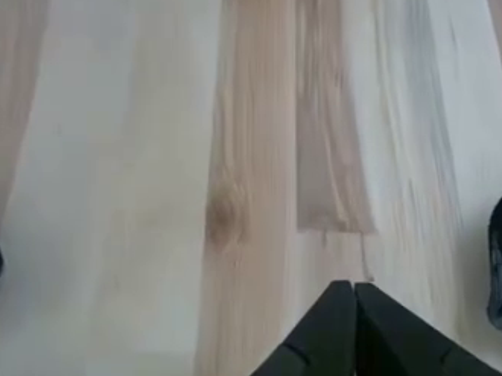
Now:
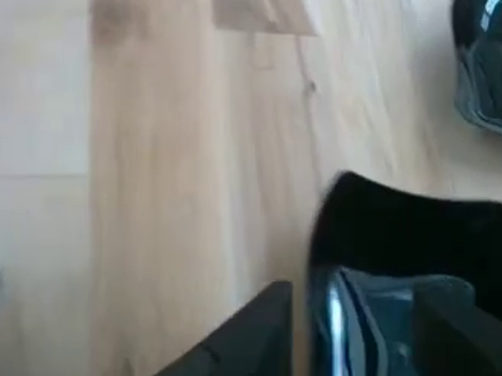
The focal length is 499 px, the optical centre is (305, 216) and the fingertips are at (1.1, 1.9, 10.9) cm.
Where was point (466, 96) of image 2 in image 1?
[496, 300]
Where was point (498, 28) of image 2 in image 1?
out of view
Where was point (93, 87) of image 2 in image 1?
[203, 280]
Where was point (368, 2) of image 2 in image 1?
[423, 201]
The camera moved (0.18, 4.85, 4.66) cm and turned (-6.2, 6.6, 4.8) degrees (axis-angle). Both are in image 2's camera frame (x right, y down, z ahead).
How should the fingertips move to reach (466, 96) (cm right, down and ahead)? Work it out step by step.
In image 1: (496, 300)
Lens distortion: small
Corrected for the turn = (496, 300) rotated by (6.2, -6.6, -4.8) degrees = (435, 230)
Disparity in y = 230 - 96 = 134 px
Pixels from centre = 230 - 216 = 14 px
Depth = (focal length · move down - pixels from centre · move ahead) / disparity = (499 · 4.85 - 14 · 4.66) / 134 = (2420.15 - 65.24) / 134 = 2354.91 / 134 = 17.6 cm
Right of the camera = (x - centre x) · depth / focal length = (466 - 305) · 17.6 / 499 = 5.7 cm
Down from the camera = (y - centre y) · depth / focal length = (96 - 216) · 17.6 / 499 = -4.2 cm
Offset = (right, down, depth) - fingertips = (5.7, -4.2, 17.6) - (1.1, 1.9, 10.9) = (4.6, -6.1, 6.7) cm
Between the fingers? no
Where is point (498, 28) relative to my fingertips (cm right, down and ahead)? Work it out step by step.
In image 1: out of view, so can't triangulate
Estimated depth ≈ 18.8 cm
Right of the camera = (x - centre x) · depth / focal length = (498 - 305) · 18.8 / 499 = 7.3 cm
Down from the camera = (y - centre y) · depth / focal length = (28 - 216) · 18.8 / 499 = -7.1 cm
Offset = (right, down, depth) - fingertips = (7.3, -7.1, 18.8) - (1.1, 1.9, 10.9) = (6.2, -9.0, 7.9) cm
Between the fingers? no
